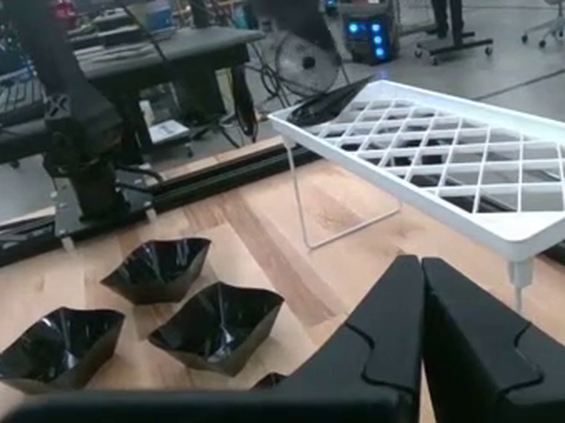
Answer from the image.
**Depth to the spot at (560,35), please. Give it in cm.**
391.5 cm.

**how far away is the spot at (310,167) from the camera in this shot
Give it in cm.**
80.0 cm.

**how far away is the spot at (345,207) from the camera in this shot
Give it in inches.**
26.2 in.

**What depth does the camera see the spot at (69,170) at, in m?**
0.722 m.

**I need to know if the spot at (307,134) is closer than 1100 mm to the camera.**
Yes.

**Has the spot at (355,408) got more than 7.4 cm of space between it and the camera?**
No.

